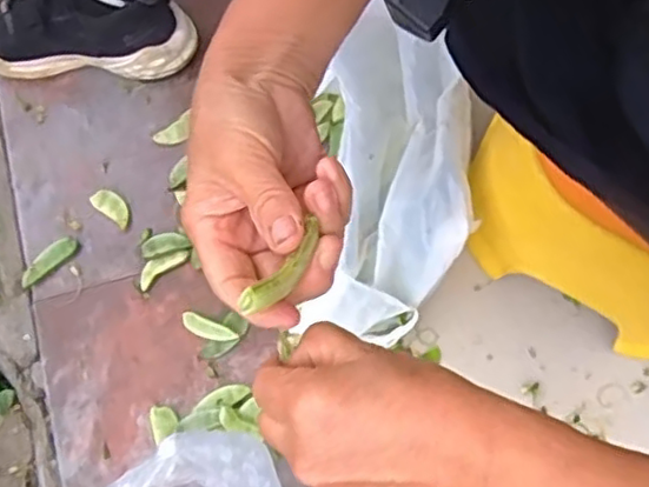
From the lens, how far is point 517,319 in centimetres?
70.9

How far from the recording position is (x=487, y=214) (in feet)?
2.23

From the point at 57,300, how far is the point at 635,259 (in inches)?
21.13

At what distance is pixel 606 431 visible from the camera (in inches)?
26.54

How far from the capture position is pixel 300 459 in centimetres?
31.1

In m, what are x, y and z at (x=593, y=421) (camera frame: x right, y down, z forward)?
(0.243, 0.163, 0.680)

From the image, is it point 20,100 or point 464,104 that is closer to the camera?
point 464,104

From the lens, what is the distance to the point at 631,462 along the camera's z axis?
27.2 centimetres

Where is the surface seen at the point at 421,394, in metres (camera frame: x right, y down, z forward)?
(0.039, 0.062, 0.304)

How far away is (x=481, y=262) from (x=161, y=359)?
32.6cm

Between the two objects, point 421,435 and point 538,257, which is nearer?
point 421,435

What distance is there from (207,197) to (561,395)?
46.0 cm

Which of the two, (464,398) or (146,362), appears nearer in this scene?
(464,398)

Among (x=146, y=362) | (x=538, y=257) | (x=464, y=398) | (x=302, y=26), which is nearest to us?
(x=464, y=398)

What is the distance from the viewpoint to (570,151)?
0.42 m

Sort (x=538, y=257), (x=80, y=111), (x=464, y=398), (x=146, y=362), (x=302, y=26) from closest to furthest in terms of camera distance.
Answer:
(x=464, y=398)
(x=302, y=26)
(x=538, y=257)
(x=146, y=362)
(x=80, y=111)

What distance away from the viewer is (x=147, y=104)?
2.651 feet

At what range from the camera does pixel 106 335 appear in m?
0.72

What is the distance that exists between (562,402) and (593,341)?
64 millimetres

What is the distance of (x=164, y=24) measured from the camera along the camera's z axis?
757 mm

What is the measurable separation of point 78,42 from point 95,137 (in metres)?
0.10

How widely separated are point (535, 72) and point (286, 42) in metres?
0.16

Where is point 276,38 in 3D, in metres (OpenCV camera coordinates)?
(-0.025, -0.102, 0.371)
